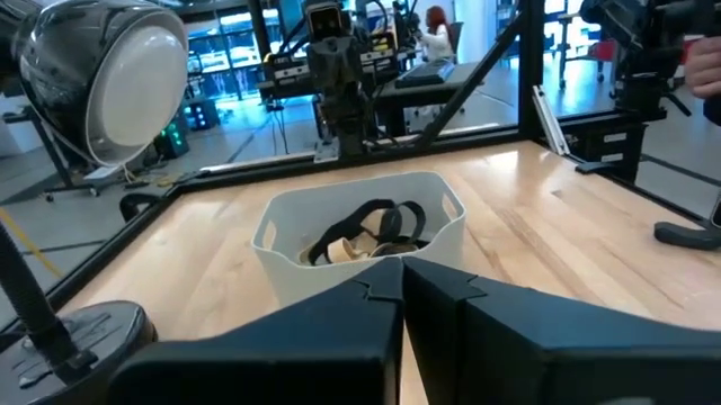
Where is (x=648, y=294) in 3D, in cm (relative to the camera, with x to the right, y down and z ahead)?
(24.1, 7.4, 30.5)

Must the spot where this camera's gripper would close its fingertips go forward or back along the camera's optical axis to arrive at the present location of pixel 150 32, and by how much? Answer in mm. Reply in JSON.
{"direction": "forward", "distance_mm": 147}

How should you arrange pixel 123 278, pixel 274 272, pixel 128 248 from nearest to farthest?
pixel 274 272 < pixel 123 278 < pixel 128 248

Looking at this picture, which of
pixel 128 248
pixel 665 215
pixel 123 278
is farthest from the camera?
pixel 128 248

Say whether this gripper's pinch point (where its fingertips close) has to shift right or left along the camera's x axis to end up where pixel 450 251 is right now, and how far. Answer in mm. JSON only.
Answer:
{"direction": "right", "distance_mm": 72}

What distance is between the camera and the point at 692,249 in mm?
350

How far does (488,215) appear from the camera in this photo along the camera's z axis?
47.2cm

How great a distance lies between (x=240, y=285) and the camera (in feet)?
1.357

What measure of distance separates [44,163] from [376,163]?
208.11 inches

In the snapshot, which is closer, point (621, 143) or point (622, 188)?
point (622, 188)

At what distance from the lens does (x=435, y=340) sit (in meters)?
0.067

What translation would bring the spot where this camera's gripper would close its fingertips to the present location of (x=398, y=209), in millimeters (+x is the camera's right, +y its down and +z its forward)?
(30, -15, 317)

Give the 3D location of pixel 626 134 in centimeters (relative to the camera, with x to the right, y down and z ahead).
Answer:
(53.9, -14.7, 73.8)

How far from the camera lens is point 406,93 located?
1.172 metres

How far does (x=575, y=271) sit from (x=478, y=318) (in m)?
0.345

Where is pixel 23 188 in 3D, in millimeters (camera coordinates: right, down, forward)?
(-3696, -193, 3921)

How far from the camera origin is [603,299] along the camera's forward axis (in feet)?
1.006

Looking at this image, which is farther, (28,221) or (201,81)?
(201,81)

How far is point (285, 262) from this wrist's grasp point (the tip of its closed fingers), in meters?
0.219

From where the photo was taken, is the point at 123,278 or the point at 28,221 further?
the point at 28,221

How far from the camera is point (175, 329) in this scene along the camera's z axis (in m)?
0.359

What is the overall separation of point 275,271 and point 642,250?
358 mm

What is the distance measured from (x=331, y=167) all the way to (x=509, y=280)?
0.466 metres

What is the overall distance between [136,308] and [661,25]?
34.55 inches

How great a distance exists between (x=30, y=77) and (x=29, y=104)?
0.019 meters

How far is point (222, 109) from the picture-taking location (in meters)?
4.369

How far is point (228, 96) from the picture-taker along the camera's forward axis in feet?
14.097
